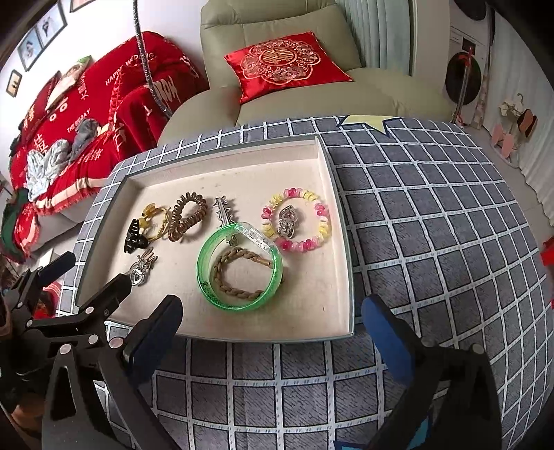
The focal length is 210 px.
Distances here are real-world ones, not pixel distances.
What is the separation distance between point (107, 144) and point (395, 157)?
110.5 cm

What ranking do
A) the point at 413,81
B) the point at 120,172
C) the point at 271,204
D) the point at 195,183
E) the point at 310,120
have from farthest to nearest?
the point at 413,81, the point at 120,172, the point at 310,120, the point at 195,183, the point at 271,204

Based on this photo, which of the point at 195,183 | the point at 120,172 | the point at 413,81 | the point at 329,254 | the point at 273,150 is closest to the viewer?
the point at 329,254

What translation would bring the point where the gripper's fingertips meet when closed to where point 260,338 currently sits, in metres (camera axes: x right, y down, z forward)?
(-0.009, 0.044, 0.025)

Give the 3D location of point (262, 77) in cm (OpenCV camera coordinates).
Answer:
(-3.0, -55.2, 59.2)

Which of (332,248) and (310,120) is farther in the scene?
(310,120)

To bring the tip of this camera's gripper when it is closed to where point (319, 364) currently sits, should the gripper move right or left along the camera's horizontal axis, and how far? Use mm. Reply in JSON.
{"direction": "right", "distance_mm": 35}

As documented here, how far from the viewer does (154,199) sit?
26.5cm

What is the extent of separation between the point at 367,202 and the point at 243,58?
840mm

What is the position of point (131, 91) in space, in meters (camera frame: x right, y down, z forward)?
(-0.590, -0.610, 0.592)

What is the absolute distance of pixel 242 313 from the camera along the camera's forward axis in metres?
0.166

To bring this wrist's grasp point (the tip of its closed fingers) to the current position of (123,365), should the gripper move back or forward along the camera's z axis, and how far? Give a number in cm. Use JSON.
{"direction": "back", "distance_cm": 7.8}

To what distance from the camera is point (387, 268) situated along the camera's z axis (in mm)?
165

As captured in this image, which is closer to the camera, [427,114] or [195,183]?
[195,183]

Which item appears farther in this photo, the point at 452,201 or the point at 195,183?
the point at 195,183

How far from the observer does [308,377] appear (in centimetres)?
13.3

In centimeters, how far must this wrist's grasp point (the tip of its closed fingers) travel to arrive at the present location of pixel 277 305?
4.1

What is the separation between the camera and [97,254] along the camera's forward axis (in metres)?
0.208

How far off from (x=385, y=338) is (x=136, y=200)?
338 millimetres

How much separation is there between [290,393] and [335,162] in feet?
0.811

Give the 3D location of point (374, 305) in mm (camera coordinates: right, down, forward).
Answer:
(49, 33, 89)

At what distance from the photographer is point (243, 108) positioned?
0.601 meters

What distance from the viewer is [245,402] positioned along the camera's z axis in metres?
0.128

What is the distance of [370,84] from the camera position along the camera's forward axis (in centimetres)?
54.0

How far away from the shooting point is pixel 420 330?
13.1 cm

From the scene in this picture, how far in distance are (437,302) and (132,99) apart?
38.17 inches

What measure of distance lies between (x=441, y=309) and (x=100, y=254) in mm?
384
